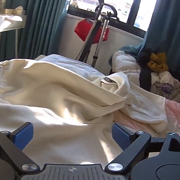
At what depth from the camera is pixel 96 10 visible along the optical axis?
147.3cm

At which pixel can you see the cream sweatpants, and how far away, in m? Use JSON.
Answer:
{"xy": [40, 94], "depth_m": 0.400}

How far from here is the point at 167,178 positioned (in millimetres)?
49

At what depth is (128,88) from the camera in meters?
0.49

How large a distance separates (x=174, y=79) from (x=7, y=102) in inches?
54.12

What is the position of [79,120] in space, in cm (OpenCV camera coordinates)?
(-2.6, 7.5, 35.6)

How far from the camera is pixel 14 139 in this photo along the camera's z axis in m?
0.09

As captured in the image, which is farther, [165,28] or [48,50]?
[48,50]

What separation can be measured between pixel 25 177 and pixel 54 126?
0.790ft

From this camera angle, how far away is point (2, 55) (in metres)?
1.70

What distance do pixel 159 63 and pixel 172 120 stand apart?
0.86 metres

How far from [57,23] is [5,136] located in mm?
1665

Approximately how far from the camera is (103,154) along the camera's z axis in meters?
0.30

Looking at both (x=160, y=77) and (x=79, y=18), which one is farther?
(x=79, y=18)

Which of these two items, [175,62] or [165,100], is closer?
[165,100]

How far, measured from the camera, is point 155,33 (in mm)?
1399

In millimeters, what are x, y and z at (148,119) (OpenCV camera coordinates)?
(232, 114, 531)

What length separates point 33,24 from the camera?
1550mm
